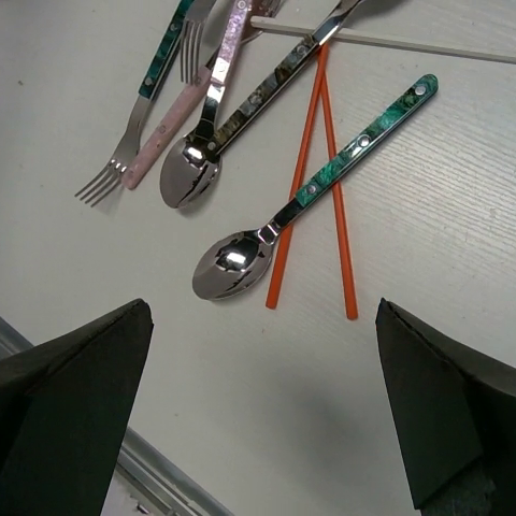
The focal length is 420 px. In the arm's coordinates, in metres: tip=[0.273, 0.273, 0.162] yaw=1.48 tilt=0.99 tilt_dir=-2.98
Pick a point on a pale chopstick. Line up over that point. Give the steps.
Pale chopstick: pixel (272, 26)
Going straight down, the gripper lands at: (346, 301)
Offset right in the picture ≈ -0.052 m
Offset up in the picture ≈ 0.199 m
Picture right, in the arm's axes = (cos(yaw), sin(yaw)) = (cos(1.48), sin(1.48)) = (0.091, 0.996)
Picture up, in the arm's axes = (-sin(yaw), cos(yaw)) = (-0.996, 0.091)
Move = offset right * picture right + offset up * picture up = -0.052 * (0.091, 0.996) + 0.199 * (-0.996, 0.091) = (-0.203, -0.034) m
Target = tip + move = (0.273, 0.273) + (-0.203, -0.034) = (0.070, 0.239) m
Length of the move = sqrt((-0.203)^2 + (-0.034)^2) = 0.206 m
Already lined up (within 0.02 m)? 0.206 >= 0.02, so no
